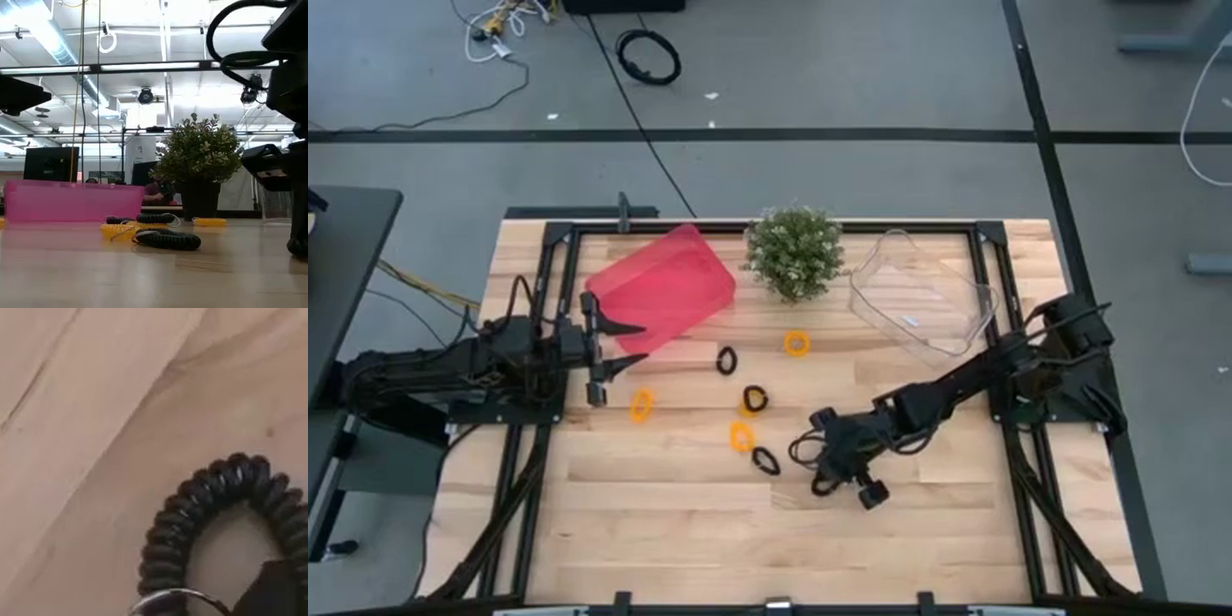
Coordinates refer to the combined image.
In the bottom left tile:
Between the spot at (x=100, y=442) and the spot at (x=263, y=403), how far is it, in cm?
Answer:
Approximately 2.9 cm.
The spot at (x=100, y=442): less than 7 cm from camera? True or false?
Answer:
False
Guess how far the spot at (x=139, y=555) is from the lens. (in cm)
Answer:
It's roughly 8.8 cm from the lens.
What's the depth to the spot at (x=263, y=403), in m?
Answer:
0.090 m.
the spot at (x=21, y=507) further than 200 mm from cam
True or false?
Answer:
False
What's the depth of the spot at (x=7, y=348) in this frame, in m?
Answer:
The camera is 0.105 m from the spot at (x=7, y=348).
